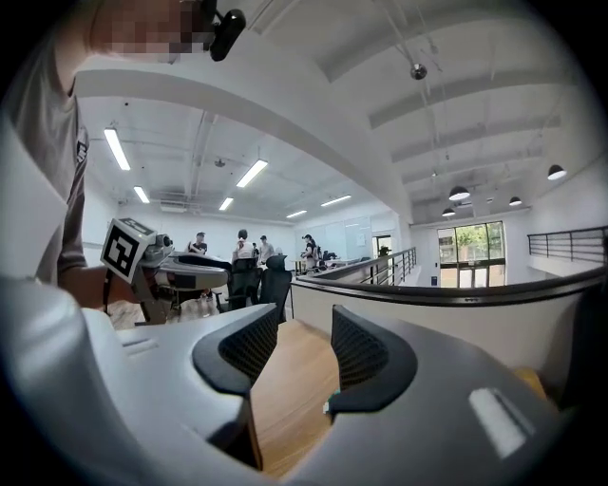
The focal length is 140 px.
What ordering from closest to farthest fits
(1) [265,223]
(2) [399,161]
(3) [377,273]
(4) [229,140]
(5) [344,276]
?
(5) [344,276], (3) [377,273], (4) [229,140], (2) [399,161], (1) [265,223]

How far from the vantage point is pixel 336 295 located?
2.188 feet

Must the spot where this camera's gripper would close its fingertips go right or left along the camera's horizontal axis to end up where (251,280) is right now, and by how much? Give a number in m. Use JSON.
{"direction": "left", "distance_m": 0.654}

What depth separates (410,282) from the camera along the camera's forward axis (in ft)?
11.826

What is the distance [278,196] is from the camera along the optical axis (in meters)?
5.894

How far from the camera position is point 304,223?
6561 millimetres

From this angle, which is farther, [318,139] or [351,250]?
[351,250]

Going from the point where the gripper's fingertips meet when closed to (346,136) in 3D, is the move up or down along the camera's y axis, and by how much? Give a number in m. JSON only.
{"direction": "up", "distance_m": 1.356}

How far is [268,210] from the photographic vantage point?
6.476 meters

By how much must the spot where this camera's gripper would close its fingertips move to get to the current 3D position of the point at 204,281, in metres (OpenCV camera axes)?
(-0.123, 0.004, 0.058)

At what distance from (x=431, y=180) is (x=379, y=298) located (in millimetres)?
5942

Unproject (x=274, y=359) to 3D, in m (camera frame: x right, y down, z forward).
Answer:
(-0.123, 0.517, 0.503)

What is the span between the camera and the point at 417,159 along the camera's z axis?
318.9 cm

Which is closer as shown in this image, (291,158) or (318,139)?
(318,139)

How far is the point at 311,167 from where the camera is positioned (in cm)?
401.7

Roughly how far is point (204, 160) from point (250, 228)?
3.516 metres

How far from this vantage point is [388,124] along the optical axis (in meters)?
2.321

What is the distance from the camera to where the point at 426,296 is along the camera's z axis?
1.366 ft

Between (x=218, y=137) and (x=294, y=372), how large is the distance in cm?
373.0

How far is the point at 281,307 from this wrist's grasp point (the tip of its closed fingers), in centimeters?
143.0

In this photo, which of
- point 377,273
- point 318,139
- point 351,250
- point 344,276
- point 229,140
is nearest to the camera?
point 318,139

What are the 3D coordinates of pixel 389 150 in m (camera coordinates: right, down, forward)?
(2.298, -2.329, 3.121)

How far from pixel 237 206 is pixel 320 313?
614.1cm

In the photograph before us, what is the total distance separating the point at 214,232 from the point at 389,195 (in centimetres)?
605.8

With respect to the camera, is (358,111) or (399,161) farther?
(399,161)

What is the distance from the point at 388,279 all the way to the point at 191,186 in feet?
19.917

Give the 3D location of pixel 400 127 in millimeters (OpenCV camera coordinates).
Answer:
(2137, -2435, 2332)
